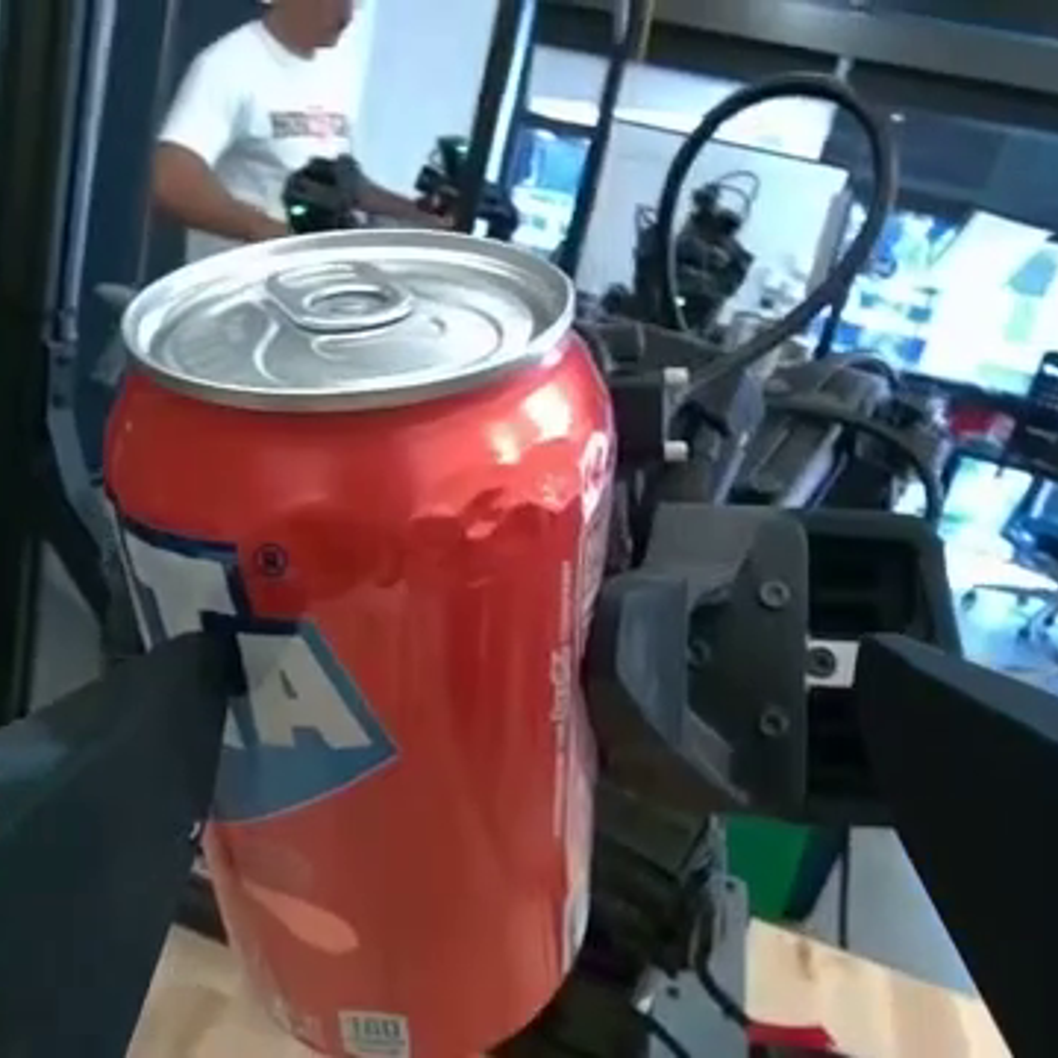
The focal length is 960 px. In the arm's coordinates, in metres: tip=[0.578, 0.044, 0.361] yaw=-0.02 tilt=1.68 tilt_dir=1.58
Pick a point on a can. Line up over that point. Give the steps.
Can: at (365, 442)
Where the gripper would land: (566, 681)
Error right in the picture ≈ -0.027 m
Error up in the picture ≈ -0.006 m, ignoring height (the point only appears above the landing spot because of the viewpoint)
Picture right, in the arm's axes = (cos(yaw), sin(yaw)) = (cos(-0.02), sin(-0.02)) = (1.000, -0.020)
Picture up, in the arm's axes = (-sin(yaw), cos(yaw)) = (0.020, 1.000)
Move = error right × picture right + error up × picture up = -0.027 × (1.000, -0.020) + (-0.006) × (0.020, 1.000) = (-0.027, -0.005) m
Goal = tip + move = (0.578, 0.044) + (-0.027, -0.005) = (0.551, 0.039) m
Distance to move = √((-0.027)² + (-0.005)²) = 0.027 m
Lined up before moving (within 0.02 m)? 0.027 ≥ 0.02, so no
